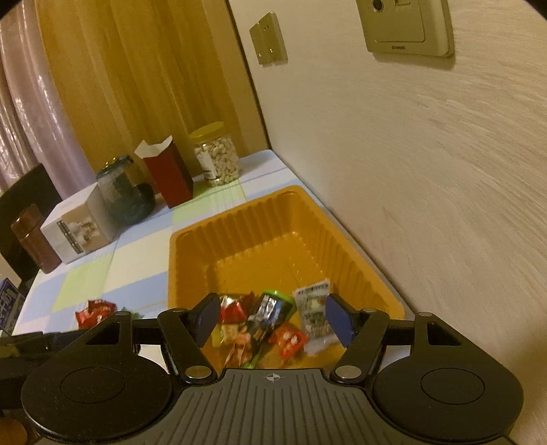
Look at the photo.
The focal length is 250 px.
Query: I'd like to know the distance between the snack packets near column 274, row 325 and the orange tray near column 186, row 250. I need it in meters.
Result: Around 0.183 m.
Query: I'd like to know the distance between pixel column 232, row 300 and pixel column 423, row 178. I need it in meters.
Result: Around 0.238 m.
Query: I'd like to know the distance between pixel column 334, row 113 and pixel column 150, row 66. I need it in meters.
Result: Around 0.519 m.
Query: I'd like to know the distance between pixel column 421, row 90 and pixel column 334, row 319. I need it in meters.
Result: Around 0.156 m.
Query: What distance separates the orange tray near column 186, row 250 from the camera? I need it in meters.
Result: Around 0.372 m.
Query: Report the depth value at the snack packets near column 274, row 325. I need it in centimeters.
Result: Around 26.9 cm.
